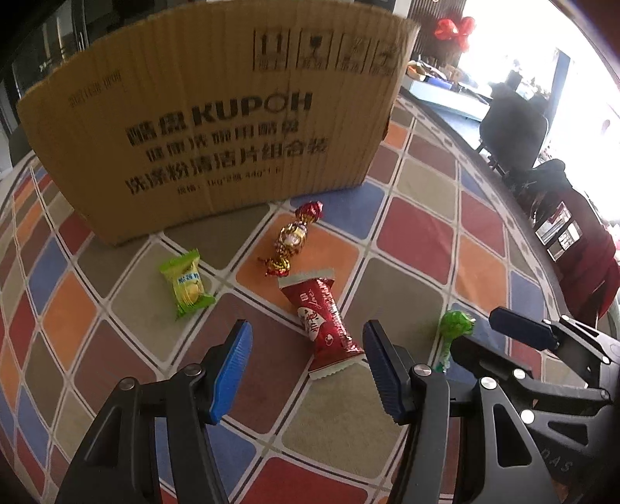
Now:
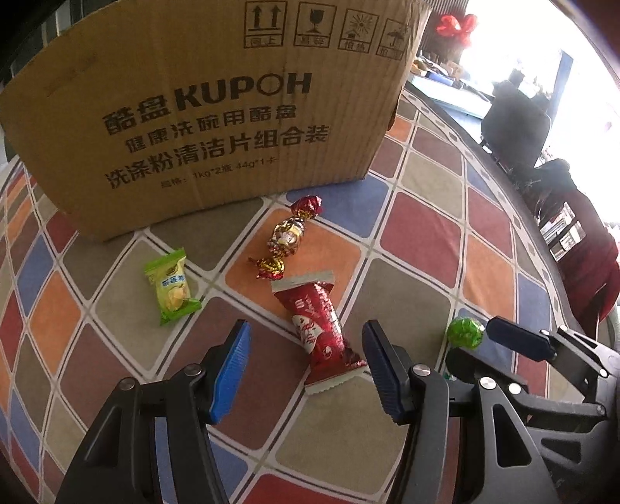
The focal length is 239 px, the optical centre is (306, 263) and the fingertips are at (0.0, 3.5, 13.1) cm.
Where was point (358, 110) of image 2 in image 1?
[354, 124]
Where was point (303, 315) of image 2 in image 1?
[307, 307]
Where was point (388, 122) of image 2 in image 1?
[382, 133]
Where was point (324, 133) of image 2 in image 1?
[323, 145]
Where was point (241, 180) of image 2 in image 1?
[250, 187]
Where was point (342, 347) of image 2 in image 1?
[342, 335]
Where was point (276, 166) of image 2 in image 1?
[281, 175]
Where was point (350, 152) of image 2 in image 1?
[348, 162]
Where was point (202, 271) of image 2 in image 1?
[214, 270]
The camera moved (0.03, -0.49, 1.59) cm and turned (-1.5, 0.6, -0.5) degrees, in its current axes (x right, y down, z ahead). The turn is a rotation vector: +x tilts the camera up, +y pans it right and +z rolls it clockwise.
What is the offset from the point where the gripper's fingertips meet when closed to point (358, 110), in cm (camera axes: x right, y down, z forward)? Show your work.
Match in image 1: (354, 124)
Lens distortion: too large to triangulate
Depth ≈ 11.5 cm
Right of the camera ≈ 3.0 cm
Down from the camera ≈ -8.8 cm
Offset = (right, down, depth) − fingertips = (3.0, -8.8, 11.5) − (0.0, 3.5, 13.1) = (3.0, -12.3, -1.6) cm
Between the fingers? no
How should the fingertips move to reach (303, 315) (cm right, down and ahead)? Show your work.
Match in image 1: (307, 307)
Lens distortion: too large to triangulate
Depth ≈ 11.7 cm
Right of the camera = (x − centre x) × depth / focal length = (303 − 306) × 11.7 / 239 = -0.1 cm
Down from the camera = (y − centre y) × depth / focal length = (315 − 263) × 11.7 / 239 = 2.5 cm
Offset = (right, down, depth) − fingertips = (-0.1, 2.5, 11.7) − (0.0, 3.5, 13.1) = (-0.1, -1.0, -1.4) cm
Between the fingers? maybe
